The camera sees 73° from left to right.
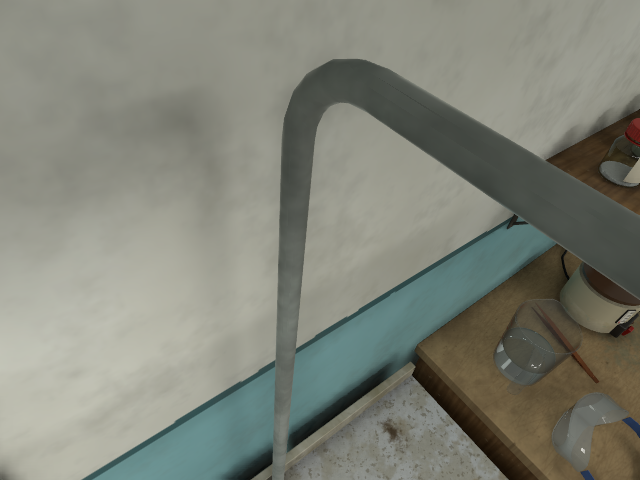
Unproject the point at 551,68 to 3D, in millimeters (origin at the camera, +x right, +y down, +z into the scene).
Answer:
(269, -200, 503)

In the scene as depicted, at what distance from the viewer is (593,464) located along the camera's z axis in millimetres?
774

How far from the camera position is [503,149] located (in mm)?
133

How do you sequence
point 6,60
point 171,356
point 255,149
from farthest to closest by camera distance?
point 171,356
point 255,149
point 6,60

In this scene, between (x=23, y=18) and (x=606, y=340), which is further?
(x=606, y=340)

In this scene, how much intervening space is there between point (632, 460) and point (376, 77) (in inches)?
37.35

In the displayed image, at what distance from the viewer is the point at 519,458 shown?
0.792 metres

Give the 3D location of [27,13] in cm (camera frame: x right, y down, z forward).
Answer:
(-12.0, -9.3, 17.7)

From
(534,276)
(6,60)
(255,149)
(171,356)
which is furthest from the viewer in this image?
(534,276)

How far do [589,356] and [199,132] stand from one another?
98.9 cm

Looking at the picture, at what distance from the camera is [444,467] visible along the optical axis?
74.8 centimetres

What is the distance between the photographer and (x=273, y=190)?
33.7 centimetres

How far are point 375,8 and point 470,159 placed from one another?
0.198 meters

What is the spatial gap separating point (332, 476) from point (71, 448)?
1.529 feet

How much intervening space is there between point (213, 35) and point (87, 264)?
0.522ft

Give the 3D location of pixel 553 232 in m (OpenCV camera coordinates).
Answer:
(0.067, -0.002, 0.124)

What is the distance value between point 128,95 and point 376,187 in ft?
0.846

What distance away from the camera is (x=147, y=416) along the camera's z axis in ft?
1.412

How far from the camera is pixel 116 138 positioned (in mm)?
233

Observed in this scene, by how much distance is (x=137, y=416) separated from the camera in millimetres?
419

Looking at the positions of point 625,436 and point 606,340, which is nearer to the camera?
point 625,436

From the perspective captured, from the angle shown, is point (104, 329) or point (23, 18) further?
point (104, 329)

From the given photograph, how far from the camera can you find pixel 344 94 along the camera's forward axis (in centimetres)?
17.5
